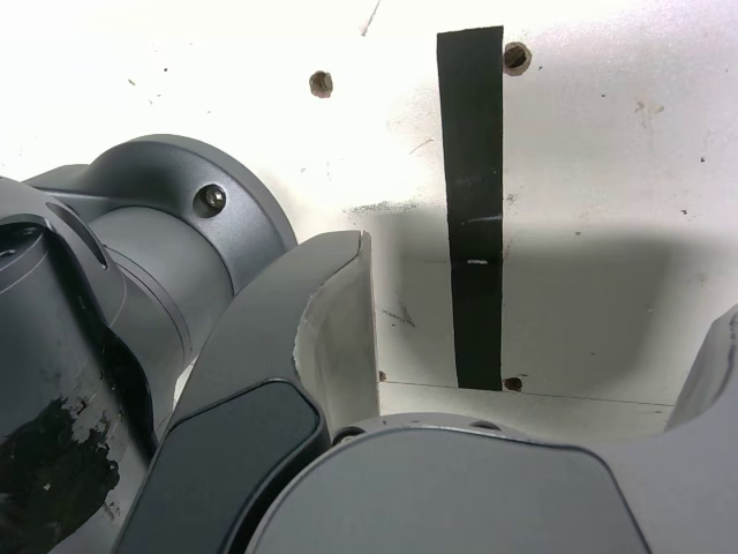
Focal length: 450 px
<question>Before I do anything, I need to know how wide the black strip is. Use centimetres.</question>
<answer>I'd say 2.0 centimetres.</answer>
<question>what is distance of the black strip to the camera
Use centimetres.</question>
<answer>The black strip sits about 16.5 centimetres away.</answer>
